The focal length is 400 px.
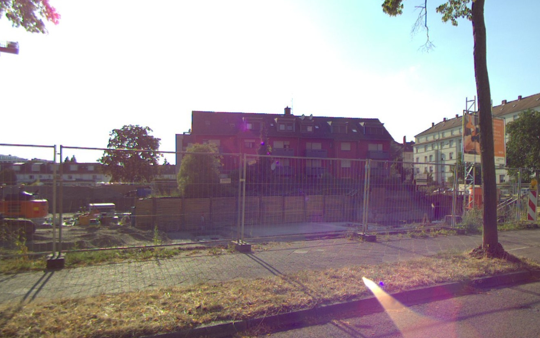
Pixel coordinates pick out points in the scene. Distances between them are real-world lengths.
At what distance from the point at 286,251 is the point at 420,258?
2577 mm

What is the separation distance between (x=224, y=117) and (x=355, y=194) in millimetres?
25311

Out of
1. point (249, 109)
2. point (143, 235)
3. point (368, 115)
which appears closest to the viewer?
point (143, 235)

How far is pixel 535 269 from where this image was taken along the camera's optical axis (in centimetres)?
707

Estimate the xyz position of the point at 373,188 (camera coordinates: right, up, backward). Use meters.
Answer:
(14.62, -2.64, -55.87)

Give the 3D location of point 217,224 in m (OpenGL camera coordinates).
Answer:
(-5.73, -5.82, -44.67)

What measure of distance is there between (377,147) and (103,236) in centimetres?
5001

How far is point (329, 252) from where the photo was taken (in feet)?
26.0

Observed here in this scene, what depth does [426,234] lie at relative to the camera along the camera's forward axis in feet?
34.7

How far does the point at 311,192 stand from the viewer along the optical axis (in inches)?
1985

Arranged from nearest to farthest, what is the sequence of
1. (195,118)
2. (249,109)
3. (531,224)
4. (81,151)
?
1. (81,151)
2. (531,224)
3. (195,118)
4. (249,109)

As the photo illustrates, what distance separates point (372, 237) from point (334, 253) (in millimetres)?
2298

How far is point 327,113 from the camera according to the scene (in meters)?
73.4

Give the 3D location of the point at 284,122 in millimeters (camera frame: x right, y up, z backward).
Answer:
(2432, 7229, -65661)

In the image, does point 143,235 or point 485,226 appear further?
point 143,235

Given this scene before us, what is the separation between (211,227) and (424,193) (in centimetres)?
3548

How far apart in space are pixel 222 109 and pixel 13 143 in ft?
206

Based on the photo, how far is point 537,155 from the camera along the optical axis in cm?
4324

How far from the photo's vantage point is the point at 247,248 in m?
8.31

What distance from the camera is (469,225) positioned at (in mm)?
12034

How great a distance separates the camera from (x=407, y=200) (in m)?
59.2

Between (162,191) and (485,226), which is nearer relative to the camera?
(485,226)

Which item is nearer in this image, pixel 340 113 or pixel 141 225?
pixel 141 225
